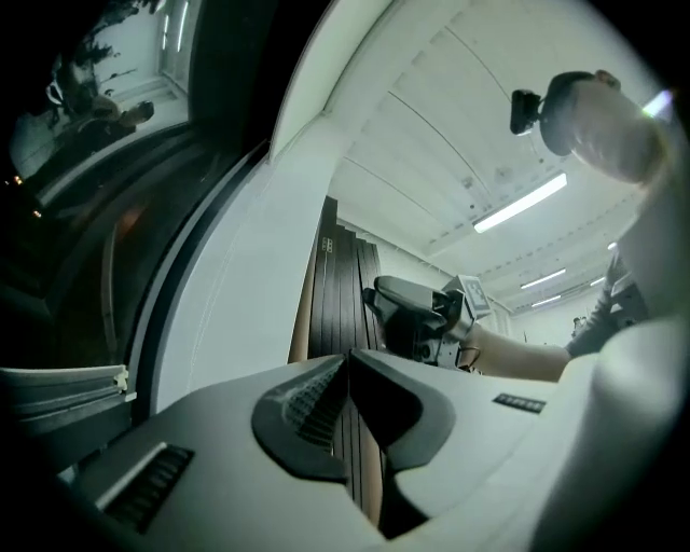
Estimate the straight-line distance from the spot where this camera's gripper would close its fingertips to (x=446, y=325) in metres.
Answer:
0.157

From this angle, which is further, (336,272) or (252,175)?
(336,272)

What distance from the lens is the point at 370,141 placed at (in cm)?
121.9

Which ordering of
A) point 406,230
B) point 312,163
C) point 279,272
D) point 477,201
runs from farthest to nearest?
point 406,230 > point 477,201 > point 312,163 > point 279,272

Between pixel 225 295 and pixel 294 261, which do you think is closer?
pixel 225 295

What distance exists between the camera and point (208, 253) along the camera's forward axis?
0.974 feet

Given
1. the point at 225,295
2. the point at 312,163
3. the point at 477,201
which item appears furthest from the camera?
the point at 477,201

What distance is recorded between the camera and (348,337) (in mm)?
553

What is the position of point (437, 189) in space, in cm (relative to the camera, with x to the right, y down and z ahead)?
(100.1, -97.6, 156.2)

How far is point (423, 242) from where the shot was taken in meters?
2.456

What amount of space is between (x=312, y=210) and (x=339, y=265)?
250 millimetres

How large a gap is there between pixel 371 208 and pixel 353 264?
1.550 metres

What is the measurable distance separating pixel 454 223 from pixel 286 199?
2.320 metres

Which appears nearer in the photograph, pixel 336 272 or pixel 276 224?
pixel 276 224

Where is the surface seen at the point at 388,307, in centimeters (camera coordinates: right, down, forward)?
(6.1, 4.8, 23.7)

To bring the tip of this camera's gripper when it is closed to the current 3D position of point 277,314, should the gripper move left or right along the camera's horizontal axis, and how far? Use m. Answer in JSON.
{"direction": "left", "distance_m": 0.161}

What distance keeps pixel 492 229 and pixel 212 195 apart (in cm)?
302.1

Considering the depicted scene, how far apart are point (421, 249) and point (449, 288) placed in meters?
2.561

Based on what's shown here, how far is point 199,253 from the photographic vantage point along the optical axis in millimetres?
284

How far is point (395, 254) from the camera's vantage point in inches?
92.83

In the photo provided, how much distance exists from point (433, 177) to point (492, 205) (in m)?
0.925

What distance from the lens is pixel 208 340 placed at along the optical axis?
0.247 m

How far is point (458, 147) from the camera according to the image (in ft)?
3.553

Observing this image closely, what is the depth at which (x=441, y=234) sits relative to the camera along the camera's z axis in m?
2.227

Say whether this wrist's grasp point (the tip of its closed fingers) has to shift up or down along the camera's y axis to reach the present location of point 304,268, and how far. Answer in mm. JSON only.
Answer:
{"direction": "up", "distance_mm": 71}

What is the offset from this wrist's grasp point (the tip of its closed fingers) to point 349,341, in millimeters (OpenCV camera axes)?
(-1, 178, 440)

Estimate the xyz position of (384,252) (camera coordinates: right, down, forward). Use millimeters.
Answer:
(516, -329, 2249)
